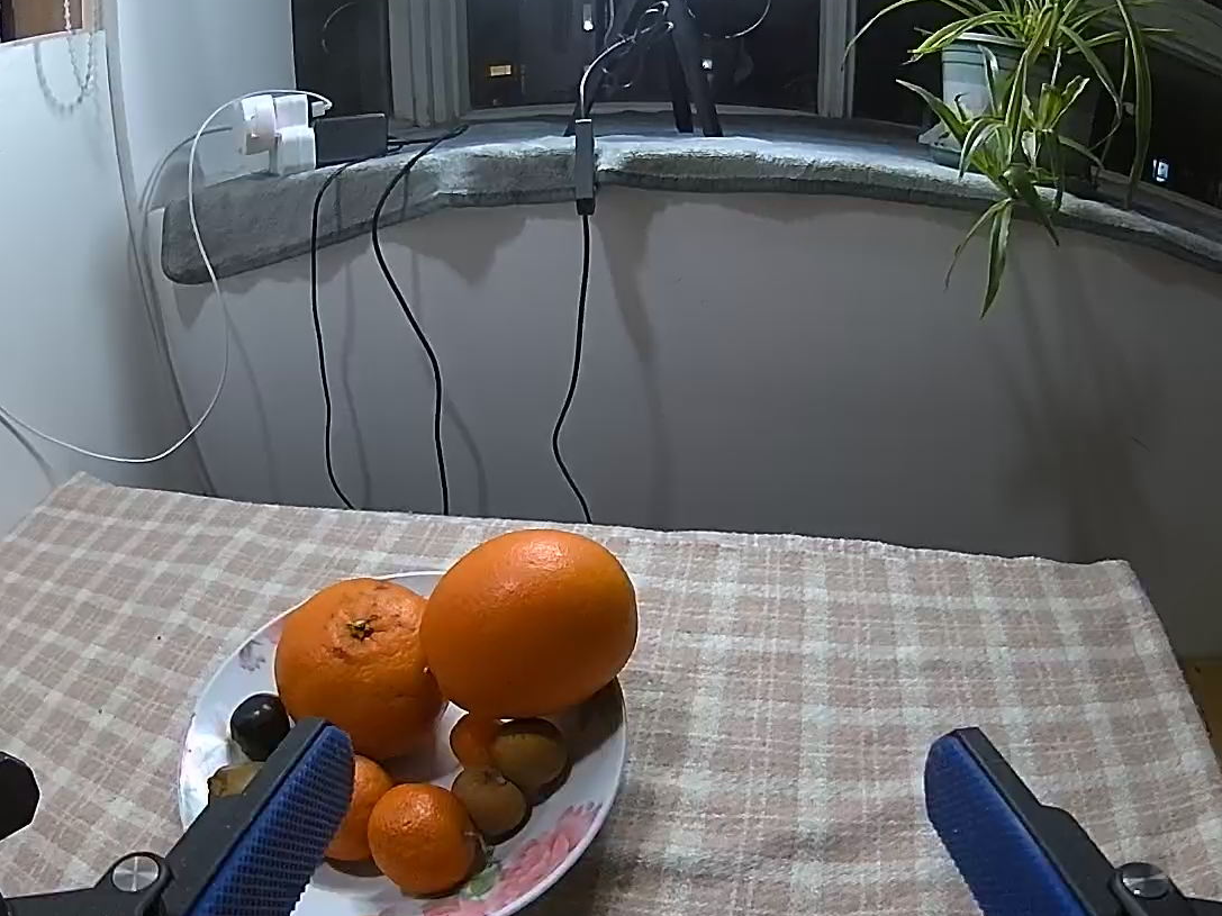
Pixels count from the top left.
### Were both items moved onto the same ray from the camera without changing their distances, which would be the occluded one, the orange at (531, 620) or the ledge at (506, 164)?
the ledge

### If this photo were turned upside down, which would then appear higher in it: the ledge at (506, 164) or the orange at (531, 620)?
the orange

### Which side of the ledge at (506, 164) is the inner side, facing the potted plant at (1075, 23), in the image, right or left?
right

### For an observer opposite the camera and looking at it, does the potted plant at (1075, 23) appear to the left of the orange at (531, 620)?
yes

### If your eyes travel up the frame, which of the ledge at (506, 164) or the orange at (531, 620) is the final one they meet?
the ledge

